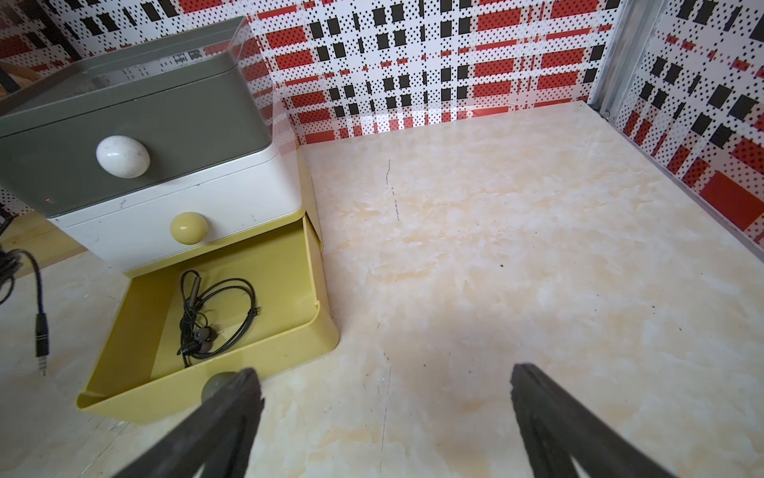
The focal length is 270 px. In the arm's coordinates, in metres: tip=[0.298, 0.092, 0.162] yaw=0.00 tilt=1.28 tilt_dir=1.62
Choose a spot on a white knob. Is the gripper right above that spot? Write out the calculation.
White knob: pixel (120, 153)
Where the gripper would land: (421, 467)
Offset right in the image ≈ -0.188 m
Offset up in the image ≈ 0.142 m
Image right, in the arm's axes = (cos(yaw), sin(yaw)) = (cos(0.00), sin(0.00)) = (1.000, 0.000)
Image up, in the arm's axes = (-sin(yaw), cos(yaw)) = (0.000, 1.000)
Move = offset right × image right + offset up × image up = -0.188 × (1.000, 0.000) + 0.142 × (0.000, 1.000) = (-0.188, 0.142) m
New position = tip + move = (0.298, 0.092) + (-0.188, 0.142) = (0.110, 0.234) m
Distance to move = √((-0.188)² + 0.142²) = 0.236 m
Lined up (within 0.02 m)? 0.236 ≥ 0.02, so no
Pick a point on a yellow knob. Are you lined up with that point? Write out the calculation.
Yellow knob: pixel (189, 226)
Where the gripper would land: (421, 467)
Offset right in the image ≈ -0.188 m
Offset up in the image ≈ 0.148 m
Image right, in the arm's axes = (cos(yaw), sin(yaw)) = (cos(0.00), sin(0.00)) = (1.000, 0.000)
Image up, in the arm's axes = (-sin(yaw), cos(yaw)) = (0.000, 1.000)
Move = offset right × image right + offset up × image up = -0.188 × (1.000, 0.000) + 0.148 × (0.000, 1.000) = (-0.188, 0.148) m
New position = tip + move = (0.298, 0.092) + (-0.188, 0.148) = (0.110, 0.240) m
Distance to move = √((-0.188)² + 0.148²) = 0.239 m
Lined up (within 0.02 m)? 0.239 ≥ 0.02, so no
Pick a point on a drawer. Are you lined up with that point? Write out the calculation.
Drawer: pixel (293, 294)
Where the gripper would land: (421, 467)
Offset right in the image ≈ -0.133 m
Offset up in the image ≈ 0.147 m
Image right, in the arm's axes = (cos(yaw), sin(yaw)) = (cos(0.00), sin(0.00)) = (1.000, 0.000)
Image up, in the arm's axes = (-sin(yaw), cos(yaw)) = (0.000, 1.000)
Move = offset right × image right + offset up × image up = -0.133 × (1.000, 0.000) + 0.147 × (0.000, 1.000) = (-0.133, 0.147) m
New position = tip + move = (0.298, 0.092) + (-0.133, 0.147) = (0.165, 0.239) m
Distance to move = √((-0.133)² + 0.147²) = 0.198 m
Lined up (within 0.02 m)? 0.198 ≥ 0.02, so no
